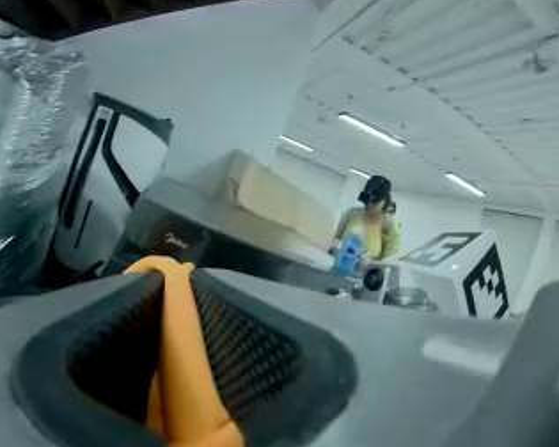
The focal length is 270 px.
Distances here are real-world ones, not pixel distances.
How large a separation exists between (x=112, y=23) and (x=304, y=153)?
429.8cm

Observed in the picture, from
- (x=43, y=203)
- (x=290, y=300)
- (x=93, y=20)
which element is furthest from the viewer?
(x=93, y=20)

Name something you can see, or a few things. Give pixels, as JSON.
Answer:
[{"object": "orange cloth", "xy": [178, 391]}]

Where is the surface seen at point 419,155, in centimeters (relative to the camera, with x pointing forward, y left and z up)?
(447.3, -234.4, 97.4)

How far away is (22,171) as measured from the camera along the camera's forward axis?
0.355 metres

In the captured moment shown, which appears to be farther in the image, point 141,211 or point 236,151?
point 236,151

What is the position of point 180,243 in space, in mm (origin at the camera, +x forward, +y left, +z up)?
(512, 188, -46)

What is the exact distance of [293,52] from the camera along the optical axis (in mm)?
1623

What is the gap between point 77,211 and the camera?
3.129 ft

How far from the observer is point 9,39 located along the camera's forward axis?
0.207 m

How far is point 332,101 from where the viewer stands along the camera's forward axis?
11.896ft

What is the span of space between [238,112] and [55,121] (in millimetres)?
1327

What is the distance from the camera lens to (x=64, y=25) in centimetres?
96.0

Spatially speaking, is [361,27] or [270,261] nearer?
[270,261]

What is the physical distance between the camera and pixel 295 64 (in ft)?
5.428

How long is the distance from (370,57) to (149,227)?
272.3cm

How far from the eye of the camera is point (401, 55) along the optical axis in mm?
2278

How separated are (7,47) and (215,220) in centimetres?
54.5
